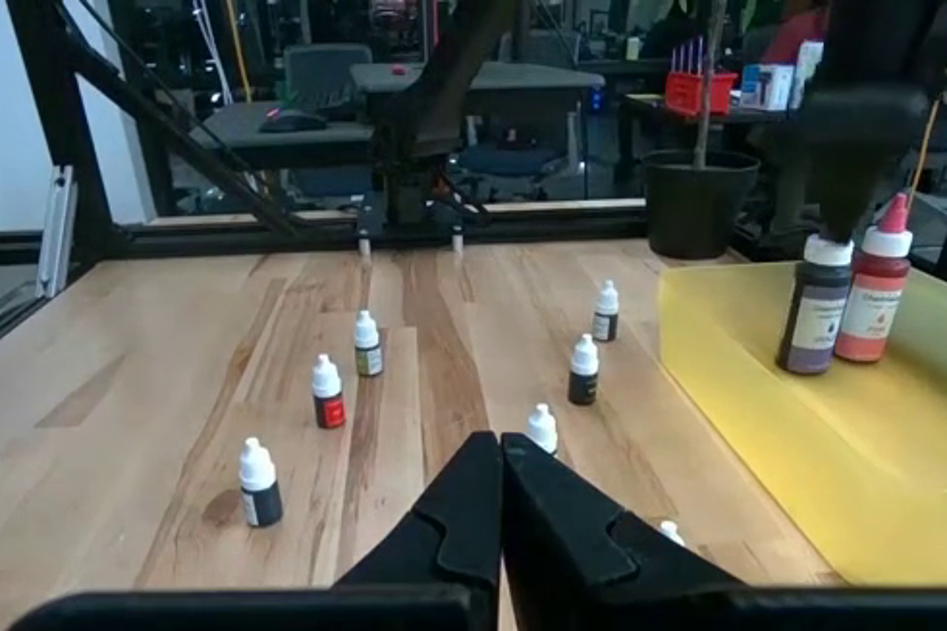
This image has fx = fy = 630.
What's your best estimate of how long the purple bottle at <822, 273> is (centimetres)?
Around 9 cm
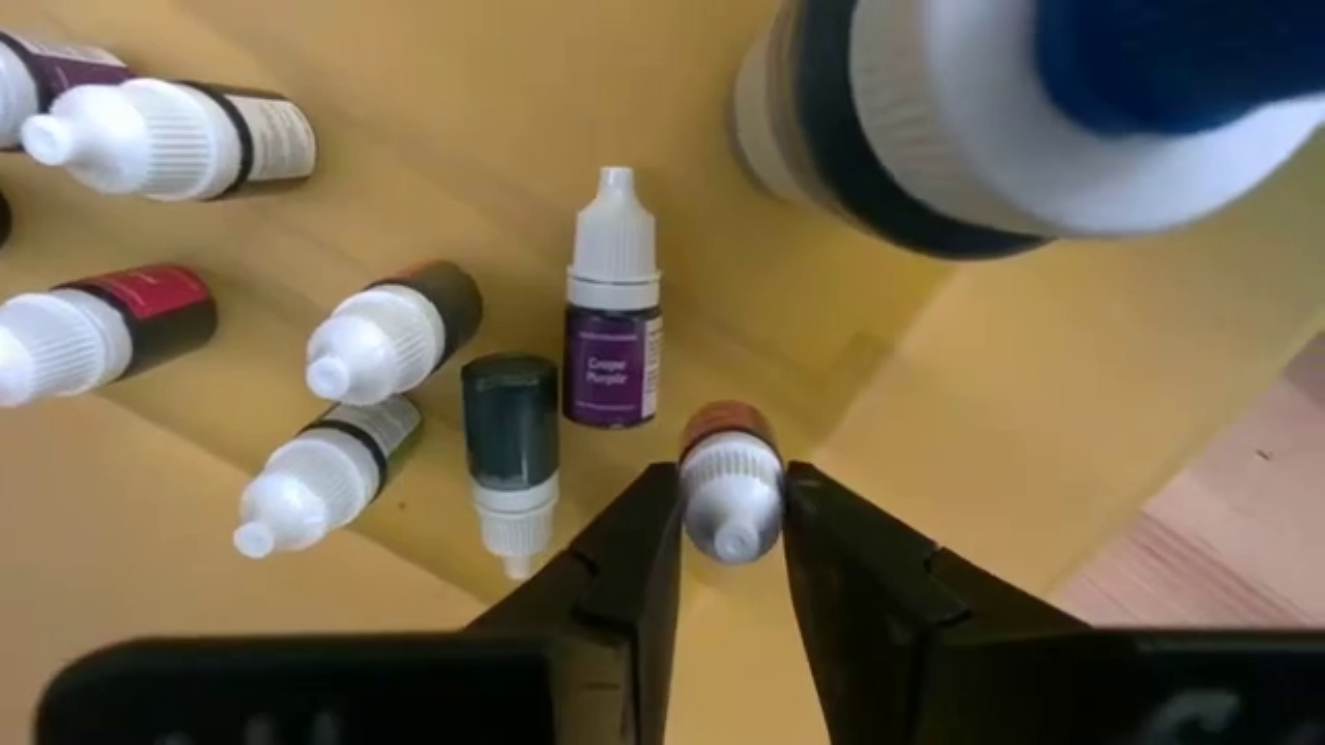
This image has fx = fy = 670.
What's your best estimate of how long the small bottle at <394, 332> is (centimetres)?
Around 4 cm
